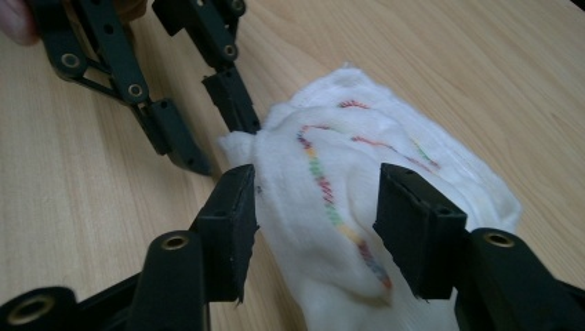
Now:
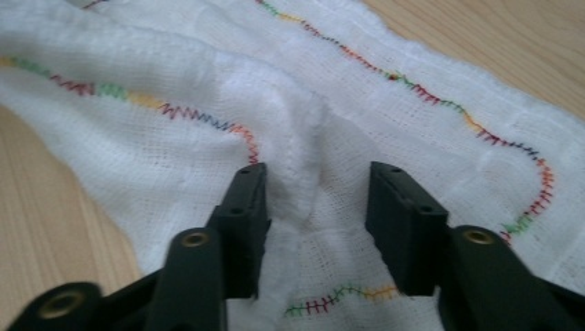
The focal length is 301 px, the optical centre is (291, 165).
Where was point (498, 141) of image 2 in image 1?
hidden
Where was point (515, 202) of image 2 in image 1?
hidden
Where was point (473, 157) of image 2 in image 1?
hidden
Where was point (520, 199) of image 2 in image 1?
hidden
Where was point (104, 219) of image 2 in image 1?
hidden
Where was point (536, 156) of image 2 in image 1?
hidden
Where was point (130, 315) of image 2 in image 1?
on the gripper
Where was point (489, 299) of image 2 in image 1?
on the gripper
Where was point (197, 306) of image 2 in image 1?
on the gripper
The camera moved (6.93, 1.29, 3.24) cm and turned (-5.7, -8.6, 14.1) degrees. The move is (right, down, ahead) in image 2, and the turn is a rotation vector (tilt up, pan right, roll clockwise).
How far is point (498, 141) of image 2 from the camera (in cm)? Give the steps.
Same point in image 1: hidden, so can't triangulate
Depth by eye ≈ 10.0 cm
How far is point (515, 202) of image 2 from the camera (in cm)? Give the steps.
Same point in image 1: hidden, so can't triangulate
Depth by eye ≈ 9.0 cm
